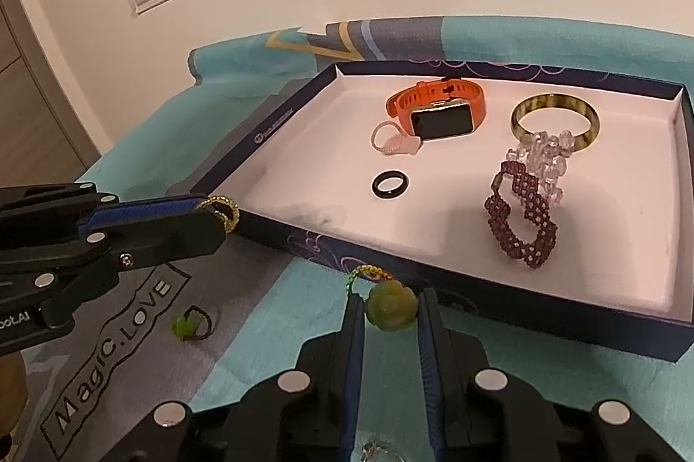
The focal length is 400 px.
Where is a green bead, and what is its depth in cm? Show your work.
Pixel: (391, 307)
Endpoints: (391, 280), (391, 331)
Size in pixels = 331 - 280 = 51 px
Actual size ≈ 1.7 cm
Distance from the camera = focal length * actual size / size in pixels = 400 * 1.7 / 51 = 13.3 cm
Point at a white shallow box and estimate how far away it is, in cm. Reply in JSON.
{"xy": [624, 275], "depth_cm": 16.7}
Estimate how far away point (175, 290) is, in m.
0.233
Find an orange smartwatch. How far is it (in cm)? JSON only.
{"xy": [449, 106], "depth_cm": 26.2}
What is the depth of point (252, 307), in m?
0.211
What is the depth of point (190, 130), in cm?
41.2
